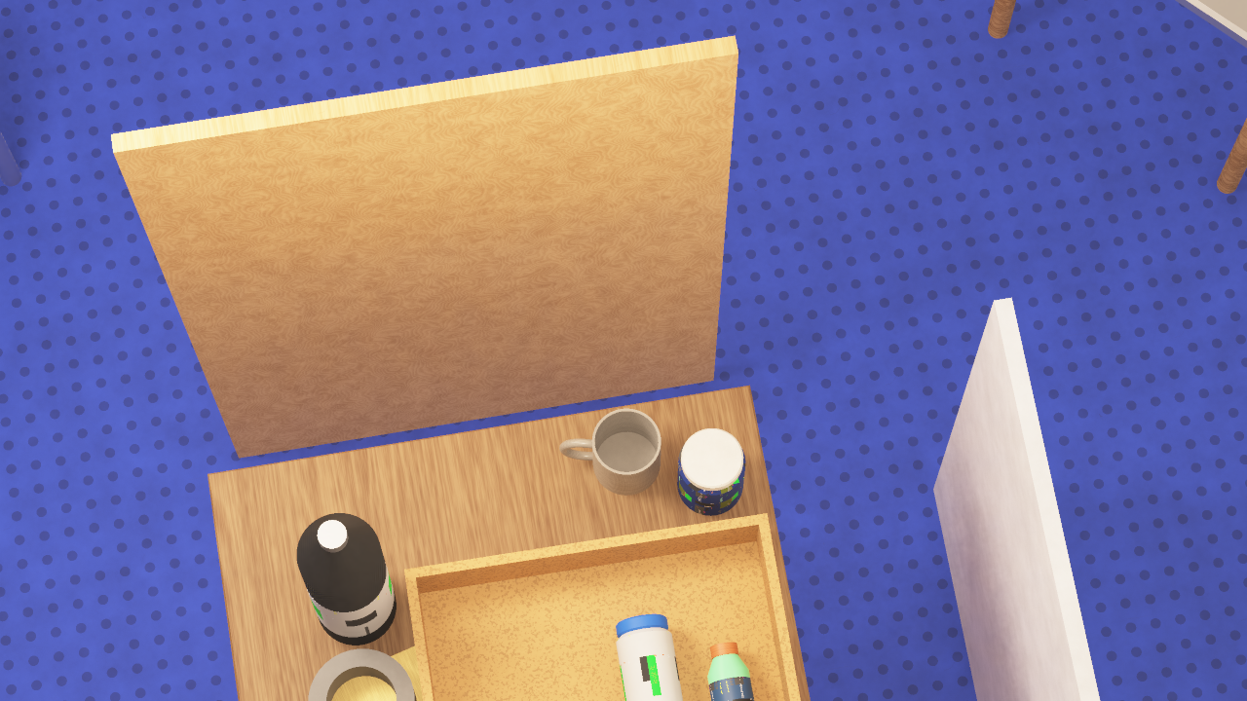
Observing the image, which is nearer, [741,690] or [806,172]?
[741,690]

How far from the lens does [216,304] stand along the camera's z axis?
12.357ft

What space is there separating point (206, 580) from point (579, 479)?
2.651ft

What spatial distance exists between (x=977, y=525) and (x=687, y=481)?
0.552 metres

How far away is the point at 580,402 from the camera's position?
4364 millimetres

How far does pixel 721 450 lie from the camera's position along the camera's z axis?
11.700 ft

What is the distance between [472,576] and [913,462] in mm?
927

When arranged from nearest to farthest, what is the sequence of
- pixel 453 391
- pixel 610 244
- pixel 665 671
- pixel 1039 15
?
pixel 665 671
pixel 610 244
pixel 453 391
pixel 1039 15

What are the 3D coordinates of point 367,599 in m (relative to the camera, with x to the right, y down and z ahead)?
(-0.269, 0.262, 3.449)

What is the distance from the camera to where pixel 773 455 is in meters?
4.341

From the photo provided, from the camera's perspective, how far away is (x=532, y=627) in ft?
11.864

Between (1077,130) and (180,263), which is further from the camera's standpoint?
(1077,130)

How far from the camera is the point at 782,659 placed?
11.584 ft

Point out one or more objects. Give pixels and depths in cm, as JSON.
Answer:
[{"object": "jar", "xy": [711, 472], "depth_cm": 355.8}, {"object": "mug", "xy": [622, 451], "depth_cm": 367.8}]

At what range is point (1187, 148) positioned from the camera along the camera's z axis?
4.474 meters

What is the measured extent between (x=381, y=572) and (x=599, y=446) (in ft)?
1.164

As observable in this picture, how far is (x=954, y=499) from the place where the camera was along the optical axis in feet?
13.613

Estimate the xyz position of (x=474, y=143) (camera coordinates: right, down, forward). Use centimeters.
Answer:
(-15.6, -21.7, 343.7)
